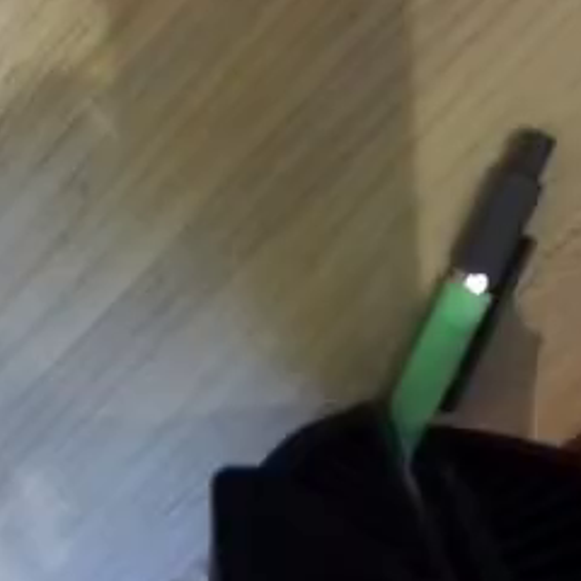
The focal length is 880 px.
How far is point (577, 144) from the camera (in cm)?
18.8
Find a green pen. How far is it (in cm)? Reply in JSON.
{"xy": [451, 320], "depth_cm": 19.4}
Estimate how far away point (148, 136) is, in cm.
17.3
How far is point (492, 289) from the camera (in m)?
0.193
